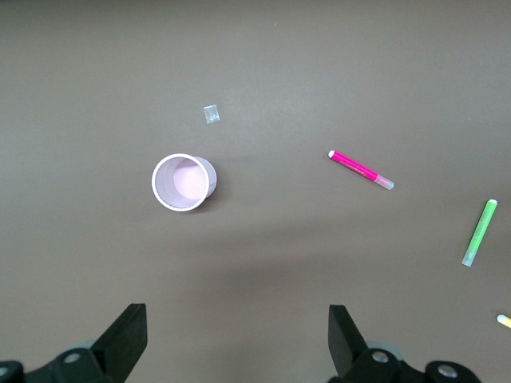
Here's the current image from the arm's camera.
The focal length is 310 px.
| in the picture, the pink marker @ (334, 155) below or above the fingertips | above |
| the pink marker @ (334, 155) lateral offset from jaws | right 15 cm |
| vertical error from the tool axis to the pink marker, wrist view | up 10 cm |
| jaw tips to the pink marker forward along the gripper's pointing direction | 41 cm |
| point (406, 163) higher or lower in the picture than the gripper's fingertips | higher |
